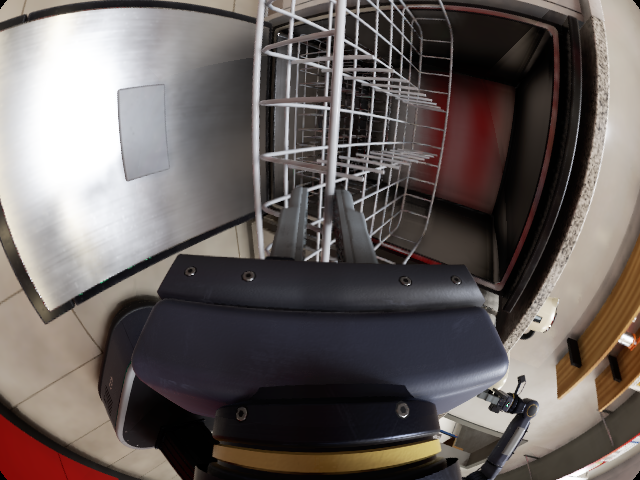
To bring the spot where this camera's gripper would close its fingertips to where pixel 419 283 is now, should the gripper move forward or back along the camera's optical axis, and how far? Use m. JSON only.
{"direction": "back", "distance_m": 0.089}

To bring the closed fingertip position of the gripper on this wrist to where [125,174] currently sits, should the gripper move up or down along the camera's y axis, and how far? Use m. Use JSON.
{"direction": "up", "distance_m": 0.096}

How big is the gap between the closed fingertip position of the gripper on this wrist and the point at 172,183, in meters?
0.426

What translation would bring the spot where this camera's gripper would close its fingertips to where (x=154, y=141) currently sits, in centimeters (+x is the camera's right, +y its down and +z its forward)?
(-32.0, -16.3, 19.3)

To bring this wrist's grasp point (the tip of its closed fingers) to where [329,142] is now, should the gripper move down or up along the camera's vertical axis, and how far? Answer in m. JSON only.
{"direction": "up", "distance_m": 0.032}

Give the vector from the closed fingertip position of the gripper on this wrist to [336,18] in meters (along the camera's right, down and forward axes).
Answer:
(0.009, -0.103, -0.065)

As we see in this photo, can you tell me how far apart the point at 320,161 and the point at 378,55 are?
0.760 m

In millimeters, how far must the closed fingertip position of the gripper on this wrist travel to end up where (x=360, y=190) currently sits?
772

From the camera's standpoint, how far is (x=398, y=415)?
0.115 feet

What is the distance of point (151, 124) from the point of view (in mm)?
335

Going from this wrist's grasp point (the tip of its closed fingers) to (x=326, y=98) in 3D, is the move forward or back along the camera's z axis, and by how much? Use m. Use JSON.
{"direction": "back", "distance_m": 0.036}

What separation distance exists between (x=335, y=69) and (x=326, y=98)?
0.019m

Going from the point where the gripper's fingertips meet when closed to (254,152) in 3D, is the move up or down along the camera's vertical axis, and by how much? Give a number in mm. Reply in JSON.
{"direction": "up", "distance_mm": 44}

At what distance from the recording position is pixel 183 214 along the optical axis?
480mm

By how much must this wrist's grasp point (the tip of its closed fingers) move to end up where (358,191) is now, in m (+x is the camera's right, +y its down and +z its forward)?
(0.150, -0.163, 0.749)

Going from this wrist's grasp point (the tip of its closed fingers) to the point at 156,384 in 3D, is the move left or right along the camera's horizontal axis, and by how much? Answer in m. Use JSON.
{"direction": "left", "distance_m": 0.042}

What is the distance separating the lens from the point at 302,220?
0.122 m

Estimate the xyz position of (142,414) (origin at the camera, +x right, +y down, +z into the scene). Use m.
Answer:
(-0.467, 0.459, 0.379)

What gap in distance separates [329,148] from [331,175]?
17 millimetres

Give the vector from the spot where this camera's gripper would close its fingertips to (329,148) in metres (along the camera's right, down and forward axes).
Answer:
(0.005, -0.029, -0.025)
